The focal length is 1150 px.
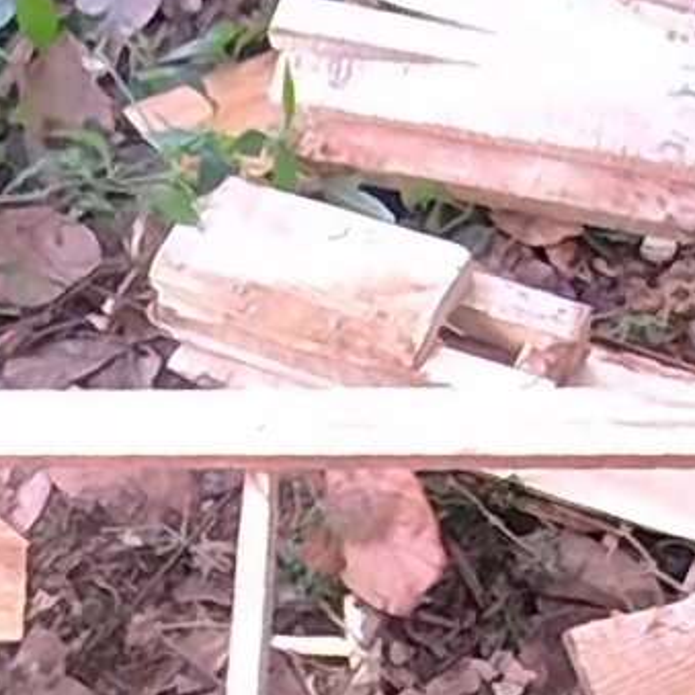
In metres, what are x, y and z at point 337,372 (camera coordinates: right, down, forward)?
(-0.007, 0.017, 0.717)

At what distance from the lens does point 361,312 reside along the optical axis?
704 mm

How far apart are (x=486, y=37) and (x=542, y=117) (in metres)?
0.09

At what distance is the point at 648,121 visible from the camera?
33.05 inches

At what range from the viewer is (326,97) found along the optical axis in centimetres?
84.0

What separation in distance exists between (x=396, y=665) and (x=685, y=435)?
24.4 cm

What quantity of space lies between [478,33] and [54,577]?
50.0cm

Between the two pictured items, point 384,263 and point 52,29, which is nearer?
point 384,263

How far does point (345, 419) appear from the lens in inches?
19.62

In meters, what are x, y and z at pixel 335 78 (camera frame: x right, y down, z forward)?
(-0.010, -0.185, 0.845)

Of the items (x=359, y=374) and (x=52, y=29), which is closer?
(x=359, y=374)

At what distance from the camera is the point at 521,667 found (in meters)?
0.64

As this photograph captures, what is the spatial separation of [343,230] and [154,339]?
0.498ft

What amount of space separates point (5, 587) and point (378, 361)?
0.26 metres

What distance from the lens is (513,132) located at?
83.0 cm

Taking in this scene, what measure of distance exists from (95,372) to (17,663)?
20.5 cm

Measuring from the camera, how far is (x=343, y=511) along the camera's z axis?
26.99 inches

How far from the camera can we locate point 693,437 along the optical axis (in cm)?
48.1

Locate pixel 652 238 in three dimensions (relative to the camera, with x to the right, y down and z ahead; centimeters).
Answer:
(20.8, -7.1, 81.8)

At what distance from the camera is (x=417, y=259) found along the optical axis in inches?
28.18

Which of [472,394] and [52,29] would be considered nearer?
[472,394]
